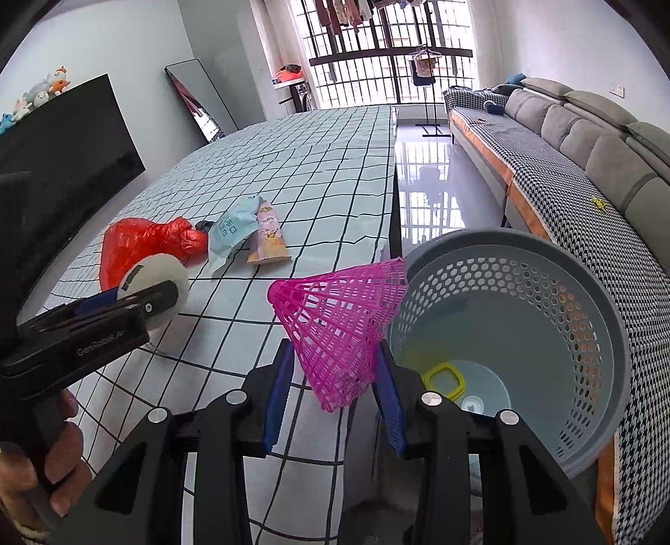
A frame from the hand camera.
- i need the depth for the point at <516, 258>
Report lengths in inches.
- 10.0 inches
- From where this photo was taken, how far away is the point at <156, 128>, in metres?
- 1.406 metres
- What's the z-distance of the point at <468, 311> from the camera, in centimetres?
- 32.4 centimetres
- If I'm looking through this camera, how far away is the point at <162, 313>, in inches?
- 5.9 inches
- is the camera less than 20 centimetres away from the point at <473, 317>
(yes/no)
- no
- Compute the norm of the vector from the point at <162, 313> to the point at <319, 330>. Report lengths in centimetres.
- 11.8 centimetres
